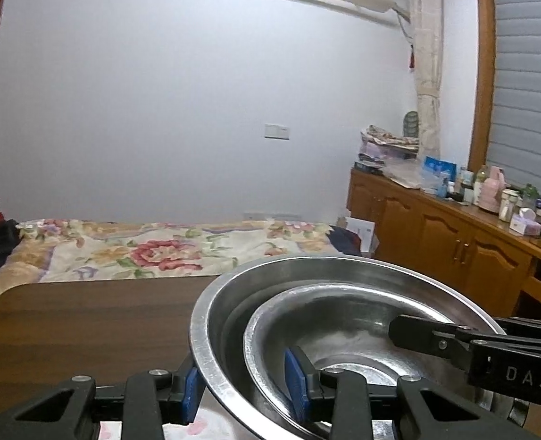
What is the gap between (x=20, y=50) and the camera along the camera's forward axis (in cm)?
157.2

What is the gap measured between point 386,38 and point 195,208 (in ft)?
6.04

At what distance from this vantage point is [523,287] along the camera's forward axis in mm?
1104

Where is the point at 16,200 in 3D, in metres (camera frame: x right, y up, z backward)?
(-1.603, 0.190, -1.815)

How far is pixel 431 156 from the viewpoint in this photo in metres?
2.07

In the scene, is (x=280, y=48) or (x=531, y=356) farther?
(x=280, y=48)

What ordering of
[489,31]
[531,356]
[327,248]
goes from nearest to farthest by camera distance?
[531,356] → [327,248] → [489,31]

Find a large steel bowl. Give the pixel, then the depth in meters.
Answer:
(219, 320), 0.155 meters

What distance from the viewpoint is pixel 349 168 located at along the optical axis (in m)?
2.44

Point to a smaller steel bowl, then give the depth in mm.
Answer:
[341, 325], 201 mm

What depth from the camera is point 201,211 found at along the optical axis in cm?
222.5

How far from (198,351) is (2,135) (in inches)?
91.97

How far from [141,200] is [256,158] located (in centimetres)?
77.3

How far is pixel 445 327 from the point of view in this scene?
160 millimetres

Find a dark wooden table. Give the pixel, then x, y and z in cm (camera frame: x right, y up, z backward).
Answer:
(82, 325), at (-21.8, -11.6, -35.2)

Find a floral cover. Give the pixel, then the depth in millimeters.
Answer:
[153,249], 1241 millimeters

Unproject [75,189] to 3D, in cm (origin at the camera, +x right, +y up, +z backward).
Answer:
(-119.2, 22.5, -193.6)

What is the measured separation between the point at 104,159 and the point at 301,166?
1.27m

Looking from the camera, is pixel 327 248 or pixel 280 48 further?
pixel 280 48

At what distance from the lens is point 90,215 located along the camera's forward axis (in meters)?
2.01

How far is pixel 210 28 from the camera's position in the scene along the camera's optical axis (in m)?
1.92
